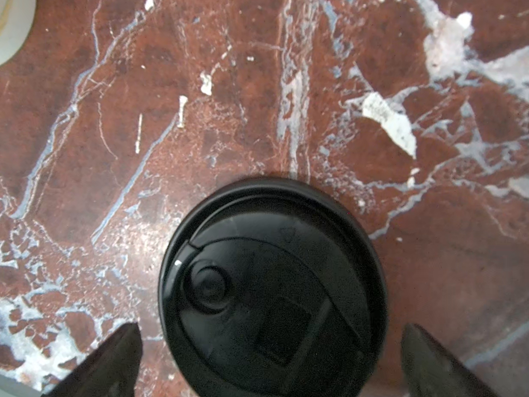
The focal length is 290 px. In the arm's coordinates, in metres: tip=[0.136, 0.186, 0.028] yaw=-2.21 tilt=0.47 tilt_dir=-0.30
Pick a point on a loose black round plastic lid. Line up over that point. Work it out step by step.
Loose black round plastic lid: at (271, 290)
Going straight down, the gripper lands at: (272, 327)
Offset right in the image ≈ 0.000 m
Offset up in the image ≈ 0.012 m
Image right, in the arm's axes = (cos(yaw), sin(yaw)) = (cos(-2.21), sin(-2.21)) = (-0.597, -0.803)
Image up, in the arm's axes = (-sin(yaw), cos(yaw)) = (0.803, -0.597)
Move = offset right * image right + offset up * image up = 0.000 * (-0.597, -0.803) + 0.012 * (0.803, -0.597) = (0.010, -0.007) m
Target = tip + move = (0.136, 0.186) + (0.010, -0.007) = (0.146, 0.179) m
Length of the move = sqrt(0.010^2 + (-0.007)^2) = 0.012 m
Lined up before the move (within 0.02 m)? 0.012 < 0.02, so yes
